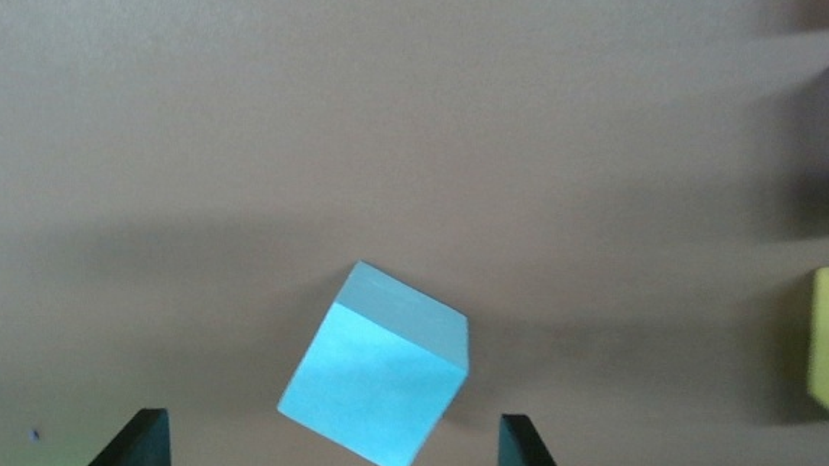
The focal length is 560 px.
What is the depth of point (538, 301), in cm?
27.3
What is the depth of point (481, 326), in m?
0.28
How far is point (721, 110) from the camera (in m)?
0.24
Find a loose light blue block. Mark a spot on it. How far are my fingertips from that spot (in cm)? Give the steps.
Where the fingertips would meet: at (335, 441), depth ≈ 16.4 cm
Loose light blue block: at (375, 369), depth ≈ 22.9 cm
Ahead = object depth − fingertip depth = 22.9 − 16.4 = 6.5 cm
Right of the fingertips ≈ 1.2 cm
Down from the fingertips ≈ -0.5 cm
Distance = √(ahead² + right² + down²) = √(6.5² + 1.2² + (-0.5)²) = 6.6 cm
